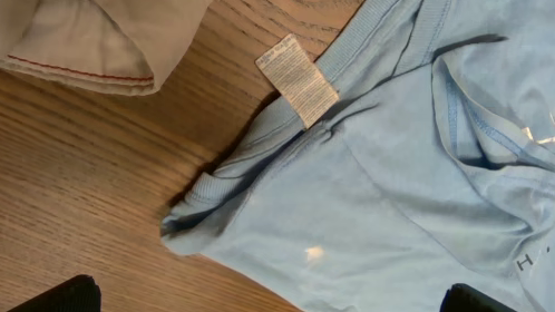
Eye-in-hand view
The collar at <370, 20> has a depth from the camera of 206 millimetres.
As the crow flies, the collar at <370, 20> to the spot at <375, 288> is 196 millimetres.
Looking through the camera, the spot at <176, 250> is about 206 millimetres away.
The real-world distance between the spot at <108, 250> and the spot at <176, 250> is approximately 51 millimetres.
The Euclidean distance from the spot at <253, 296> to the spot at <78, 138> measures 160 millimetres.
